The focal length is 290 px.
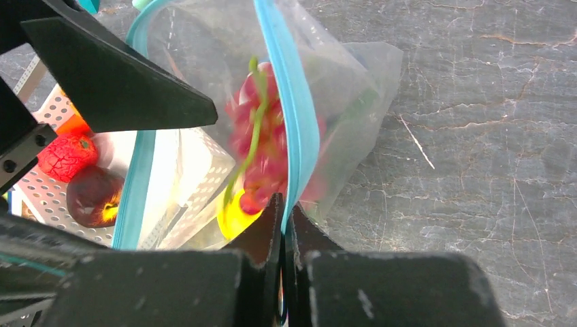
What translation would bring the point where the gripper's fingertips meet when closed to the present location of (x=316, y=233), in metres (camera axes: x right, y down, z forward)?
(0.011, 0.005, -0.056)

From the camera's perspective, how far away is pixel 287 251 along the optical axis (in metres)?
0.078

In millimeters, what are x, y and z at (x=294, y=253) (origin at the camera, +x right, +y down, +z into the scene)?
(2, 24, 79)

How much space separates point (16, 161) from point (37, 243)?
0.086 meters

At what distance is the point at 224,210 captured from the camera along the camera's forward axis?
10.64 inches

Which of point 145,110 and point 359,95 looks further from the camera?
point 359,95

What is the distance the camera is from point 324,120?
13.35 inches

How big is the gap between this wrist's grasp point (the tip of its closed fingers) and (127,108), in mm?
94

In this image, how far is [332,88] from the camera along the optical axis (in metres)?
0.344

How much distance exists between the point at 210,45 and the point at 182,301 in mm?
423

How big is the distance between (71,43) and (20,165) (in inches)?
2.44

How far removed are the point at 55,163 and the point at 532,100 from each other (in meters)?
0.564

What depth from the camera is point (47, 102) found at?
415mm

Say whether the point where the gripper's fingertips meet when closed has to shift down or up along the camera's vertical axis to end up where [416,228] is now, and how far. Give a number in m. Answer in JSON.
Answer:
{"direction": "down", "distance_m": 0.051}

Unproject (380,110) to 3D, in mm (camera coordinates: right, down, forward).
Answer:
(106, -61, 333)

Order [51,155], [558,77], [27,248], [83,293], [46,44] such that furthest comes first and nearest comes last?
[51,155] > [558,77] > [46,44] > [27,248] > [83,293]

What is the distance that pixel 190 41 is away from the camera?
41.2cm

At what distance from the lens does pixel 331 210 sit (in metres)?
0.339

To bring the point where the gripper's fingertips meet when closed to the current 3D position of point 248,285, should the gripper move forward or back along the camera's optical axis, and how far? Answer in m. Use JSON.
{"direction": "back", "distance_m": 0.109}

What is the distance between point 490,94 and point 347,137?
6.03 inches

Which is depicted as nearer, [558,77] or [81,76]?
[81,76]

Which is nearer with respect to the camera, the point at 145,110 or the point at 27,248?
the point at 27,248

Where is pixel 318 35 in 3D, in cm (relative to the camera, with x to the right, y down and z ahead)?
(3.8, -15.7, 35.8)

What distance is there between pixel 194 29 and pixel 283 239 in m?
0.406

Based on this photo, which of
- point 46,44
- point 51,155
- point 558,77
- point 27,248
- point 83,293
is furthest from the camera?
point 51,155

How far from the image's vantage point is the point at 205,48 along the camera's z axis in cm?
40.5

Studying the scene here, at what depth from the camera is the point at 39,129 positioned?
0.483 feet
